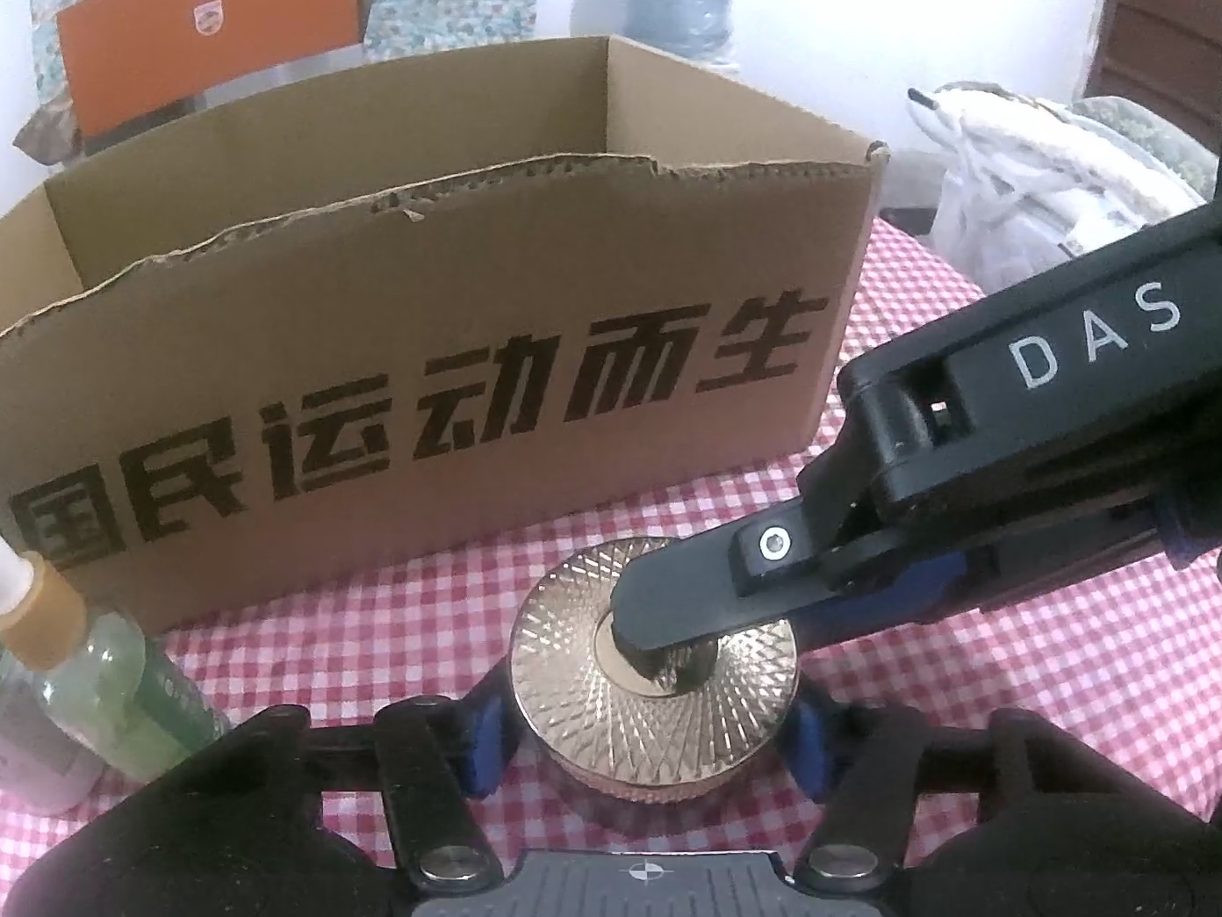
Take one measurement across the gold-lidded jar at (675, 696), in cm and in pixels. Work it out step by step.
True size ≈ 5.4 cm
Opposite edges: (530, 590), (757, 757)
Size in the image = sqrt((757 - 530)^2 + (757 - 590)^2) = 282 px
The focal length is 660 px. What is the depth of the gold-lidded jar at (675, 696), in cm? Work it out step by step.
Distance from the camera = focal length * true size / size in the image = 660 * 5.4 / 282 = 12.6 cm
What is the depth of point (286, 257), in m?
0.104
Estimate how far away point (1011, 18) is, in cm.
159.0
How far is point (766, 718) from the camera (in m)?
0.114
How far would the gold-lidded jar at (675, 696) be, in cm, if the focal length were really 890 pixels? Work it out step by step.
Distance from the camera = focal length * true size / size in the image = 890 * 5.4 / 282 = 17.0 cm
